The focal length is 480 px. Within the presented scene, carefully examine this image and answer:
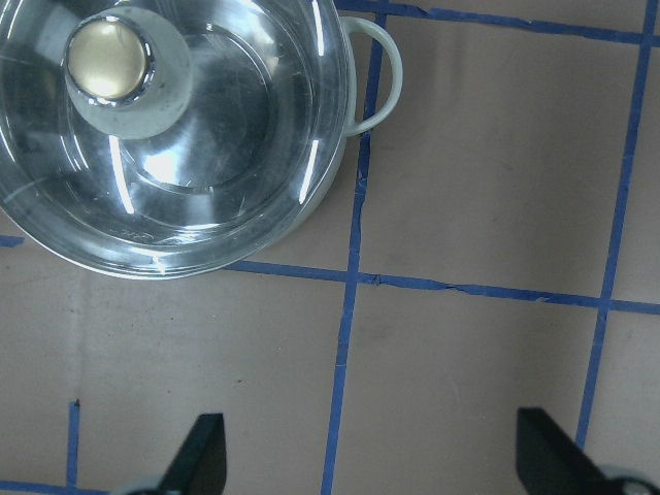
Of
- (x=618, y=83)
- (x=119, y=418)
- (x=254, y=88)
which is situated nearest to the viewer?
(x=254, y=88)

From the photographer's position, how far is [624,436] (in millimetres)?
453

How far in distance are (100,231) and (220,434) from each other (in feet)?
0.680

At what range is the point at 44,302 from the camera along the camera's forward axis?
434mm

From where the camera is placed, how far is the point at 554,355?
17.48 inches

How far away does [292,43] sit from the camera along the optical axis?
337 millimetres

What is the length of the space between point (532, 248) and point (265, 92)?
269mm

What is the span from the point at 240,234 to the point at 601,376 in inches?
14.37

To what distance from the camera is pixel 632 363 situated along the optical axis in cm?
44.5

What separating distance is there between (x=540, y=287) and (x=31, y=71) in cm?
43.5

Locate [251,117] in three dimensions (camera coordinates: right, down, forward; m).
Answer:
(-0.061, -0.098, 0.360)

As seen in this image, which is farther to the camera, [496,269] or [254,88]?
[496,269]

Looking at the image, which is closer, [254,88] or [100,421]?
[254,88]

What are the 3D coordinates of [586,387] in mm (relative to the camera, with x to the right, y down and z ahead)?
(238, 131, 448)

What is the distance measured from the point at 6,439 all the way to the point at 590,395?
55.1cm

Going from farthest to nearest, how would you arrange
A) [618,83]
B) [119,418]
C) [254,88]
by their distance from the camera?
[119,418] > [618,83] > [254,88]

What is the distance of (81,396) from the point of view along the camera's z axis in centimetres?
44.4

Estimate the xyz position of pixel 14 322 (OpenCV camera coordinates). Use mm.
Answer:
(-290, 68, 436)

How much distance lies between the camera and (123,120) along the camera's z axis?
0.250 metres

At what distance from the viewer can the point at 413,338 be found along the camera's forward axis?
0.441 metres

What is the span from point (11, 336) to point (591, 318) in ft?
1.746

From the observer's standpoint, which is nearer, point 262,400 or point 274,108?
point 274,108

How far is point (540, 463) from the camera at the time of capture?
12.5 cm
